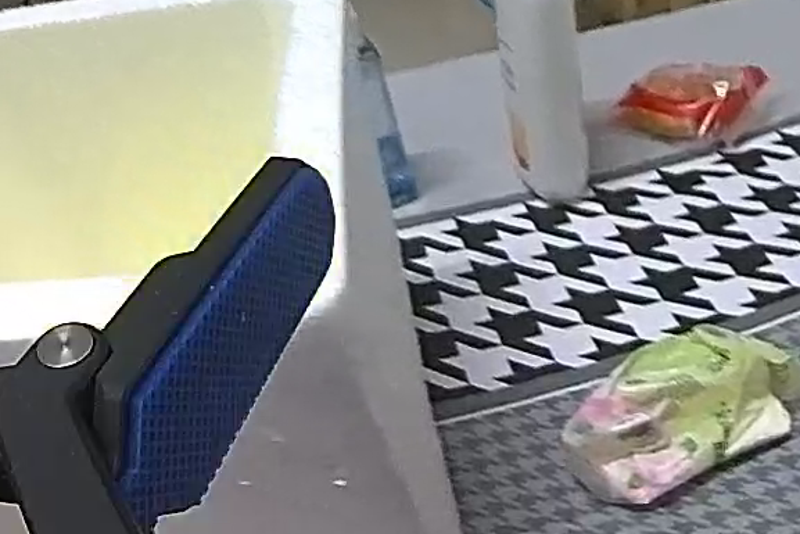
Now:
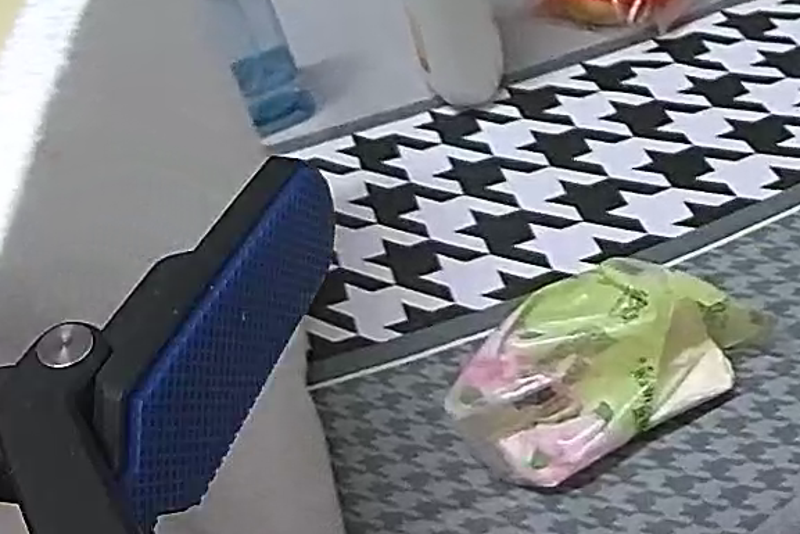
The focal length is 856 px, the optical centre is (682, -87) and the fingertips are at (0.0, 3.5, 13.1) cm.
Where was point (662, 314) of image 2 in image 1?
[741, 367]
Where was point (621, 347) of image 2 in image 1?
[707, 393]
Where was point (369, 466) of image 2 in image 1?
[483, 488]
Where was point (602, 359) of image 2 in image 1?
[691, 403]
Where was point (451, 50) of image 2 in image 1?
[552, 154]
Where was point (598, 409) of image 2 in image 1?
[684, 443]
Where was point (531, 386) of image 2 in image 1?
[634, 421]
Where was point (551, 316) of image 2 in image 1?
[651, 367]
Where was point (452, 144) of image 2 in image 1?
[545, 232]
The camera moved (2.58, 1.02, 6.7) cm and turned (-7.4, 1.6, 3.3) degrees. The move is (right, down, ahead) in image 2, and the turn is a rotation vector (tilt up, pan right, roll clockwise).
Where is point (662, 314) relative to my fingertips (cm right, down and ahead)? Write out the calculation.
In image 1: (741, 367)
Lens distortion: too large to triangulate
Depth: about 21.5 cm
Right of the camera: about -0.6 cm
Down from the camera: about 10.9 cm
Offset = (right, down, depth) - fingertips = (-0.6, 10.9, 21.5) - (0.0, 3.5, 13.1) = (-0.6, 7.4, 8.4) cm
Is that point where the fingertips would close? no
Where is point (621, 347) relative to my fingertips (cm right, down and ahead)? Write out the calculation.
In image 1: (707, 393)
Lens distortion: too large to triangulate
Depth: about 21.1 cm
Right of the camera: about -1.7 cm
Down from the camera: about 11.8 cm
Offset = (right, down, depth) - fingertips = (-1.7, 11.8, 21.1) - (0.0, 3.5, 13.1) = (-1.7, 8.3, 8.0) cm
Is that point where the fingertips would close? no
